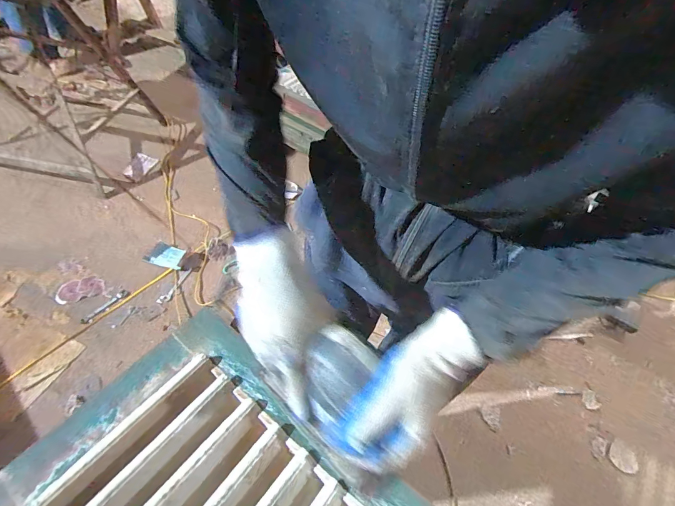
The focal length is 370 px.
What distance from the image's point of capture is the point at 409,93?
0.605ft

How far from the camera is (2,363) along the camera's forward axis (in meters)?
1.200

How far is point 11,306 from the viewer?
1.319 m

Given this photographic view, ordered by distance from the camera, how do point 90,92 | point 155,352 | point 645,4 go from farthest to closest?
point 90,92, point 155,352, point 645,4

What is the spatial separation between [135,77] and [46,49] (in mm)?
572

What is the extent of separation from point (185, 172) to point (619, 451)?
202.0 cm

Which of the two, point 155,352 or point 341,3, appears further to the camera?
point 155,352

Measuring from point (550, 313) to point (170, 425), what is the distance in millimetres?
398

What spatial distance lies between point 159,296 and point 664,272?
4.689ft

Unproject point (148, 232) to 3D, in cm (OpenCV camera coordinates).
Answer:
(-79.7, -8.6, 154.0)

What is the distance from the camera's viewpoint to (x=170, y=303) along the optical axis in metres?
1.343

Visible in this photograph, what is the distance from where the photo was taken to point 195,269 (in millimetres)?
1437

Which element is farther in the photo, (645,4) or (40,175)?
(40,175)

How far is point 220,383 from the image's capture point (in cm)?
43.6

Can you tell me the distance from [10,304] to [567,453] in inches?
77.29

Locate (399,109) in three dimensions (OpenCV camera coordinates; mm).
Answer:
(34, -78, 198)

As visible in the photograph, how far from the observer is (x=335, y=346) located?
0.336m

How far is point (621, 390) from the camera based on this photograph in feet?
4.336

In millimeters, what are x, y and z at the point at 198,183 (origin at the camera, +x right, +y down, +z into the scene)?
(-657, -326, 1728)

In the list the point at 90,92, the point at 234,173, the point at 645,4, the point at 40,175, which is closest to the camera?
the point at 645,4

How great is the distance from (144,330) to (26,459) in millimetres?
972

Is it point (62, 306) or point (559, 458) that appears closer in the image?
point (559, 458)

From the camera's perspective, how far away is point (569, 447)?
3.794 ft
